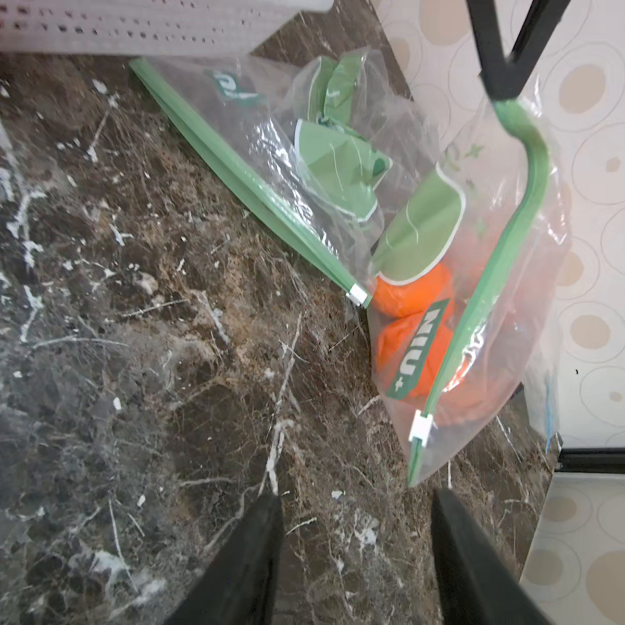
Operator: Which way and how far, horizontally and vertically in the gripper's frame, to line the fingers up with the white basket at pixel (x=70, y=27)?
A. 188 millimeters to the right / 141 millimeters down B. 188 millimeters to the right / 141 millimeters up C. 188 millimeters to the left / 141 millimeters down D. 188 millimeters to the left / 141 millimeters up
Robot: D
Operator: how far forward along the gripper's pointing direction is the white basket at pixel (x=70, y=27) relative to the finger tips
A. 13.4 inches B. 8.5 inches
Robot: B
